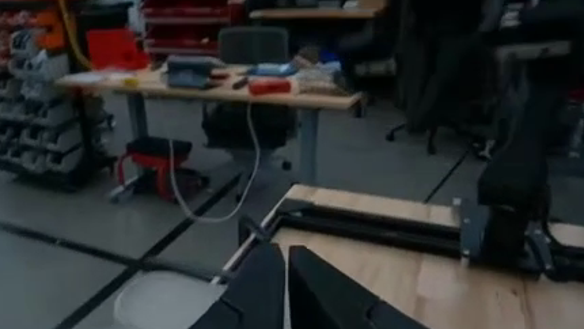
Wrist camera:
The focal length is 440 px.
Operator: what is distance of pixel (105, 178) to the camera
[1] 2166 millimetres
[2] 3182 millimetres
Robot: 2
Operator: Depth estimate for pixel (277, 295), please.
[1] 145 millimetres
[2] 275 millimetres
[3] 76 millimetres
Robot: 3
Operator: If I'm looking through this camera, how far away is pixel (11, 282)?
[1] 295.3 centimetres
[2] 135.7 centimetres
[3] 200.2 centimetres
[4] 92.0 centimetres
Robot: 3
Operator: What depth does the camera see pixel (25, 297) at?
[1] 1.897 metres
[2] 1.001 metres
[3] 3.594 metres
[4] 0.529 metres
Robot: 1
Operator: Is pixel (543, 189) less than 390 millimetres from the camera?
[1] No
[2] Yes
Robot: 1
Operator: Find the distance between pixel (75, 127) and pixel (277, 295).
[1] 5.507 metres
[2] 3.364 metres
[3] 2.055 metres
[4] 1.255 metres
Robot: 2
